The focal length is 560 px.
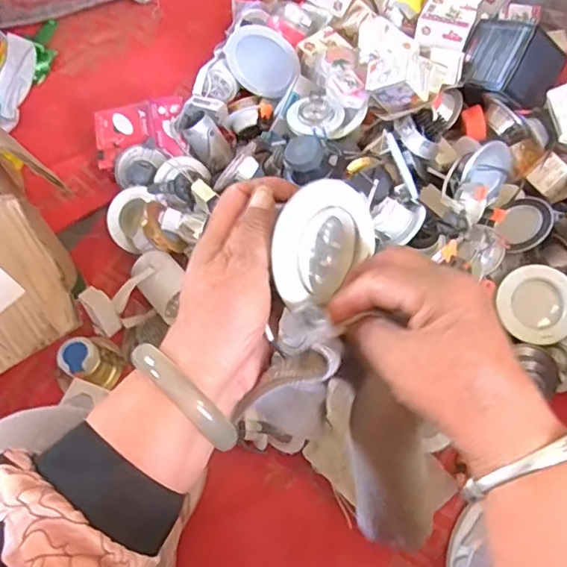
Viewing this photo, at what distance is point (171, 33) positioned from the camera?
1200 millimetres

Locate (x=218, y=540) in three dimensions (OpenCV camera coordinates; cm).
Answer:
(-8.6, 34.4, 75.3)

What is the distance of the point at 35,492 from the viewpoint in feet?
0.851

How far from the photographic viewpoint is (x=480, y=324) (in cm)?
26.3

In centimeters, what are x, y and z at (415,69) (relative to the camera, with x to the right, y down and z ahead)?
(18.8, -30.3, 79.8)

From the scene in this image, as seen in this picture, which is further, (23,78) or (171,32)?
(171,32)

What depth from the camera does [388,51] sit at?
890 mm

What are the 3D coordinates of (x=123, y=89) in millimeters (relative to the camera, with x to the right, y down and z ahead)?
(-325, -395, 1143)

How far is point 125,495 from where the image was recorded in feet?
0.889

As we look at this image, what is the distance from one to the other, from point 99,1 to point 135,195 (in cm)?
56.3

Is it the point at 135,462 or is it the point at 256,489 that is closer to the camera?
the point at 135,462

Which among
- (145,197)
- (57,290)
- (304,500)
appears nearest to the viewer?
(57,290)

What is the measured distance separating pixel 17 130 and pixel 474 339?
3.410 feet

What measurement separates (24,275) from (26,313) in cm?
3.9

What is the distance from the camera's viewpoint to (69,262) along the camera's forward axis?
868 mm

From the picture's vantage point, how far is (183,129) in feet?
3.115

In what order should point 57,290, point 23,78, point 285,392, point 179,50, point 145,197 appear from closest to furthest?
point 285,392, point 57,290, point 145,197, point 23,78, point 179,50

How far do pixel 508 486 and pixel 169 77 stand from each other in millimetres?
1102

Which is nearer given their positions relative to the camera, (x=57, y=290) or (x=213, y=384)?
(x=213, y=384)

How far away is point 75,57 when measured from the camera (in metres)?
1.151

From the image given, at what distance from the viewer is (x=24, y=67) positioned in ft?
3.555

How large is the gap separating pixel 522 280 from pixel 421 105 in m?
0.296

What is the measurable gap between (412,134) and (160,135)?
1.382 ft
